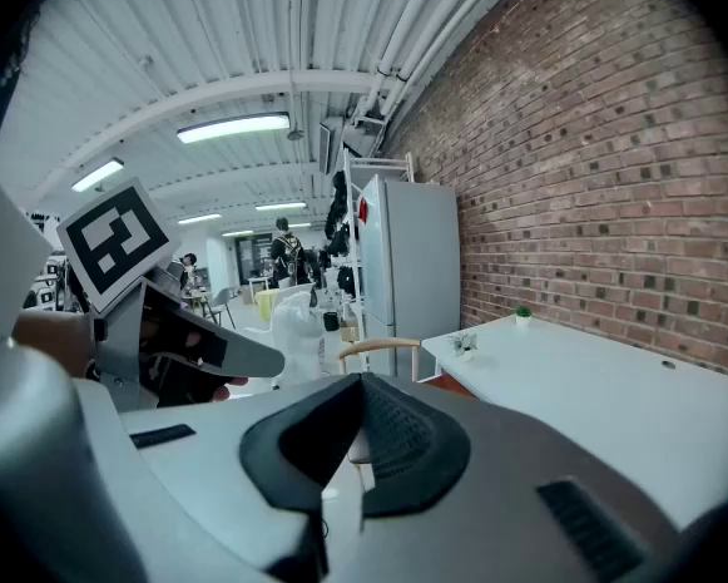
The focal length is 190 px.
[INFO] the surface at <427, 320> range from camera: 1.164 meters
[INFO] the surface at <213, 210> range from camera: 3.610 meters
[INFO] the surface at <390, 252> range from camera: 1.036 meters
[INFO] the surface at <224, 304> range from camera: 2.924 meters
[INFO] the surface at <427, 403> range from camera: 0.075 meters
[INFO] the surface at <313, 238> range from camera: 4.204 meters
